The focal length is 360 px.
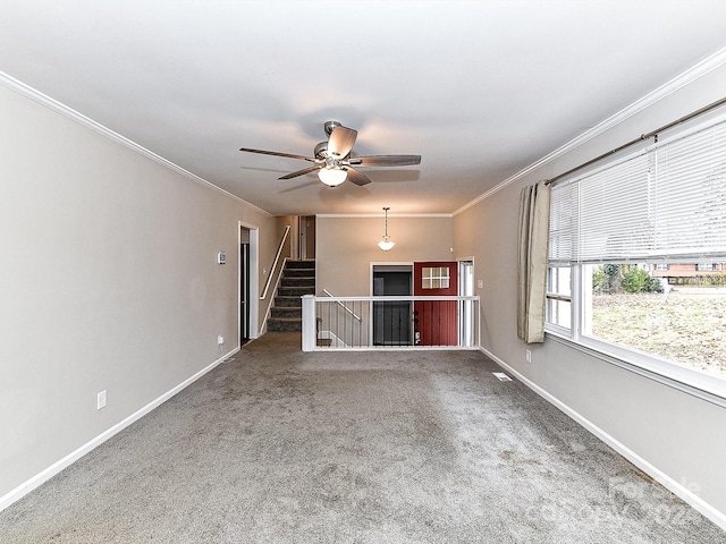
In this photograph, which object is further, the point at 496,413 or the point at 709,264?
the point at 496,413

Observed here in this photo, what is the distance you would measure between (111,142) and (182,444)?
2.52 m

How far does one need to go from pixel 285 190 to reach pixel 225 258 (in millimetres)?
1321

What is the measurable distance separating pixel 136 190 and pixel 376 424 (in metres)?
3.02

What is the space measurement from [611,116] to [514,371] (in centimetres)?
302

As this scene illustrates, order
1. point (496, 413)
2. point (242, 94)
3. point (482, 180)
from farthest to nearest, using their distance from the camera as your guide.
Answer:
1. point (482, 180)
2. point (496, 413)
3. point (242, 94)

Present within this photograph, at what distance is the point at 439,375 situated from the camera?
4504 mm

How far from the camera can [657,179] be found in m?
2.32

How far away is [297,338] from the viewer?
6.78m

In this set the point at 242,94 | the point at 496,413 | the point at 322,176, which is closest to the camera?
the point at 242,94

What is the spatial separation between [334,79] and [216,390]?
3.46 meters

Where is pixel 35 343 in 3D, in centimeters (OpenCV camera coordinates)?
(-208, 46, 226)

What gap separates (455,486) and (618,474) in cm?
111

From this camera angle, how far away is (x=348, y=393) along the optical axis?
3.89 meters

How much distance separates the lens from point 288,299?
7957 mm

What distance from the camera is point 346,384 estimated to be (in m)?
4.18

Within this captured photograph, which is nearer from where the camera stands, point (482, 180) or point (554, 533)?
point (554, 533)

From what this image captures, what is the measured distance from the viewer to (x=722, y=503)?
188 cm

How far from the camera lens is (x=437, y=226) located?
746 cm

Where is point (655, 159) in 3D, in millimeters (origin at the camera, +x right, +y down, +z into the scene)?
(1920, -742, 2340)

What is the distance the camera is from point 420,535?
184 centimetres

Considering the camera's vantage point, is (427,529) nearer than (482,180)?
Yes

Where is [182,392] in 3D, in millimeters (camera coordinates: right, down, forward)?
(-1991, 1330, 3918)
